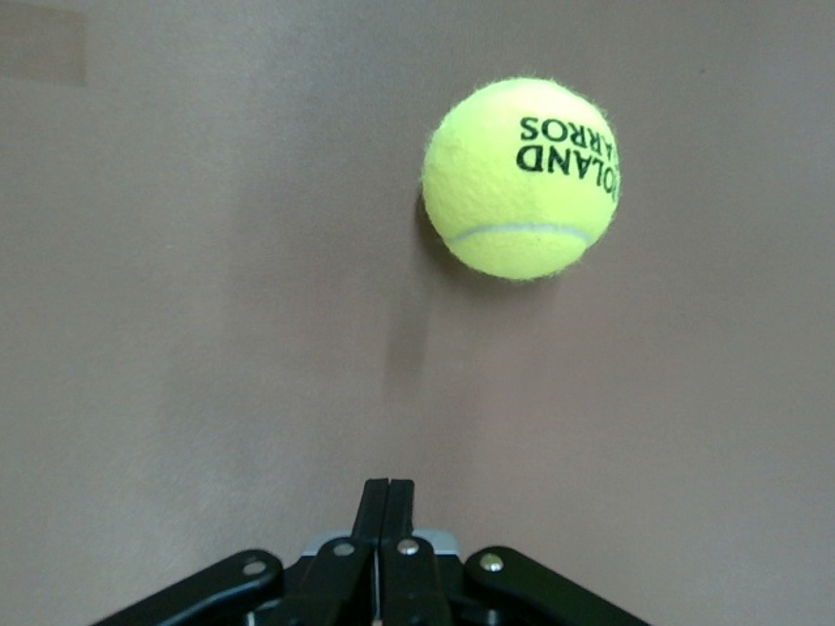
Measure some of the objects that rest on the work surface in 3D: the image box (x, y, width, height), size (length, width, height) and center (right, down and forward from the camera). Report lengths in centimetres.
yellow tennis ball: [423, 78, 197, 202]; [6.0, 5.9, 6.1]; [3.1, -4.5, 17.9] cm

